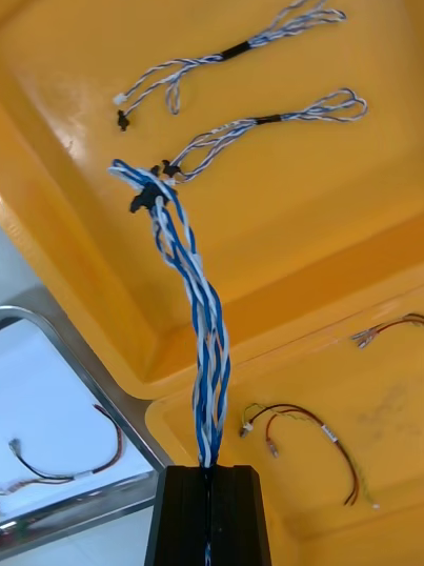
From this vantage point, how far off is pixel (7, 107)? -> about 30.2 centimetres
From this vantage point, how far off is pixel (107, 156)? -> about 31.4 centimetres
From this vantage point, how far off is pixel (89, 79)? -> about 29.2 centimetres
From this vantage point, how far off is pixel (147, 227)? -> about 33.6 centimetres
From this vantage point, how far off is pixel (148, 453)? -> about 42.3 centimetres
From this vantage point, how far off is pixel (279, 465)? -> about 43.3 centimetres
